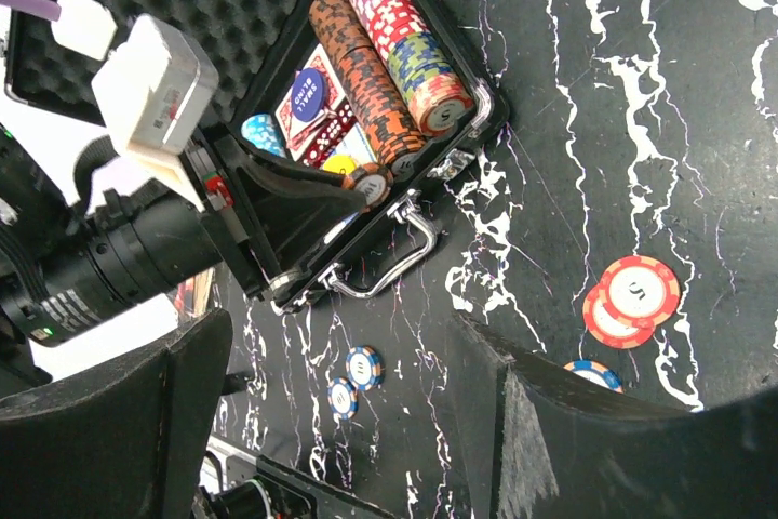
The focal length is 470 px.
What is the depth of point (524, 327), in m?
0.313
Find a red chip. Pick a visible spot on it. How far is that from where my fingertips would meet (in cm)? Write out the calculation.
Where the fingertips would meet: pixel (334, 319), depth ≈ 14.9 cm
Red chip: pixel (640, 287), depth ≈ 25.5 cm
Ahead = object depth - fingertip depth = 25.5 - 14.9 = 10.6 cm
Right of the fingertips ≈ 16.2 cm
Down from the fingertips ≈ -0.5 cm
Distance = √(ahead² + right² + down²) = √(10.6² + 16.2² + (-0.5)²) = 19.4 cm
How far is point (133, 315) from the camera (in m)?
0.769
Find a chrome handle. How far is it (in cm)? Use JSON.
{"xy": [404, 210], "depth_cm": 34.7}
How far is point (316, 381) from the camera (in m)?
0.490
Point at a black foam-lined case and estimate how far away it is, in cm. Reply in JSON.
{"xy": [255, 37], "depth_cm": 44.0}
